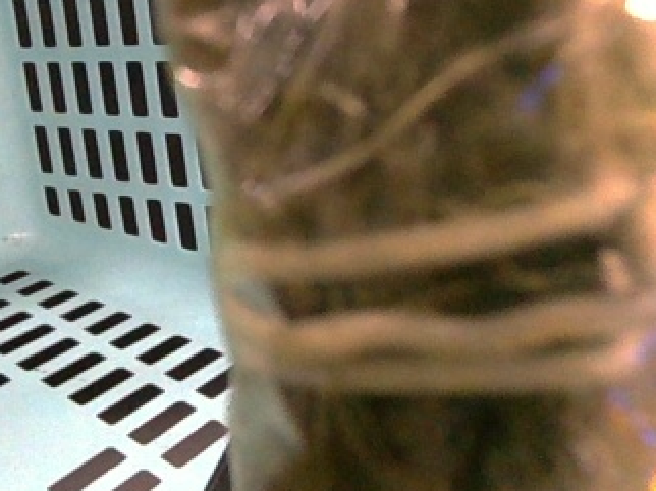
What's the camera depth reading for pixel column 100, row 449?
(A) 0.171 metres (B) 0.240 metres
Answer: (B) 0.240 metres
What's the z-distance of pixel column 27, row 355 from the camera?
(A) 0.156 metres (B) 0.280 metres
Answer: (B) 0.280 metres
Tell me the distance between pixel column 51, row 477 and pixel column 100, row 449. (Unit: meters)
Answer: 0.016 metres
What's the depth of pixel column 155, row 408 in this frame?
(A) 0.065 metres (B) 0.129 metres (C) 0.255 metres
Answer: (C) 0.255 metres
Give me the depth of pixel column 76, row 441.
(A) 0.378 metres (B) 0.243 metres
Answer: (B) 0.243 metres
